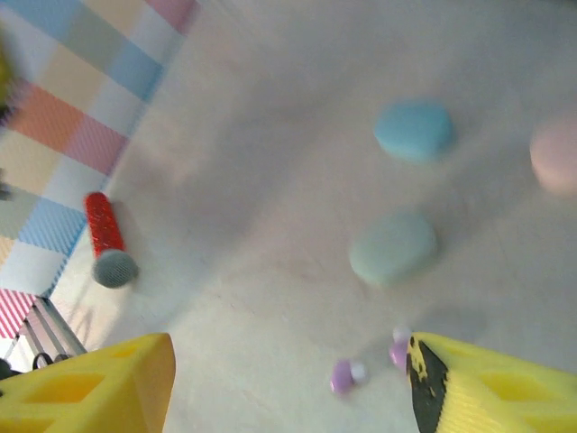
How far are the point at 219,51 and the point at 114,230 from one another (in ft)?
1.08

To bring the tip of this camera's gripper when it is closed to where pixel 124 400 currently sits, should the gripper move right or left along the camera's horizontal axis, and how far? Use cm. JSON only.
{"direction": "left", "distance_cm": 3.2}

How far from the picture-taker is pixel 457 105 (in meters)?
0.27

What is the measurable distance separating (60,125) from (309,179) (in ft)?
1.80

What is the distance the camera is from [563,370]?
0.18 m

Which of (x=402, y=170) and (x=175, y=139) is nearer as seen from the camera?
(x=402, y=170)

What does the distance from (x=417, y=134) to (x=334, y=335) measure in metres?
0.16

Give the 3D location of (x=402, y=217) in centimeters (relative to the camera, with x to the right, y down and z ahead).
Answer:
(8.0, 0.0, 23.8)

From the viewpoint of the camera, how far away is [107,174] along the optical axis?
71.8 centimetres

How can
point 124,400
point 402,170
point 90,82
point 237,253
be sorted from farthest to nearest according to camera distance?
point 90,82, point 237,253, point 402,170, point 124,400

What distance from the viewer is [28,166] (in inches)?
24.45

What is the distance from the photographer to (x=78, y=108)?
66.2cm

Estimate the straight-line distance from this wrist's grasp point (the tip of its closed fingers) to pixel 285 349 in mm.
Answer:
206

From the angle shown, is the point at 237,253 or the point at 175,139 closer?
the point at 237,253

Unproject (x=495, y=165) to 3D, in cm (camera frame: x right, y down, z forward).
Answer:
(14.3, -3.5, 23.9)

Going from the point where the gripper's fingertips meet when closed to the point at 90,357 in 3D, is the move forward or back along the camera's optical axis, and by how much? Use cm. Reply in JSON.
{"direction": "back", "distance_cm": 1.7}

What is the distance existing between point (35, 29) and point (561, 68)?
74.4cm

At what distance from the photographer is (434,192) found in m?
0.26

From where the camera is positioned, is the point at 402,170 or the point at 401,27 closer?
the point at 402,170

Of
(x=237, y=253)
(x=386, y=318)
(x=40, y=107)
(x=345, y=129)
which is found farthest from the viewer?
(x=40, y=107)

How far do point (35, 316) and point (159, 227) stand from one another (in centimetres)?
35.9

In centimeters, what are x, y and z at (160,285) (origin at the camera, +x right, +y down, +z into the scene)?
(-14.9, 8.2, 42.8)

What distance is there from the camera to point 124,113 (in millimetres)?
722

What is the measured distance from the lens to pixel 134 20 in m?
0.71

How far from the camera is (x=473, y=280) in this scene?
22.1 centimetres

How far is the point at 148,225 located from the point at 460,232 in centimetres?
41.1

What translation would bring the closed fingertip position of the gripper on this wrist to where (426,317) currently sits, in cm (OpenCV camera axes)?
(9.1, 3.0, 13.7)
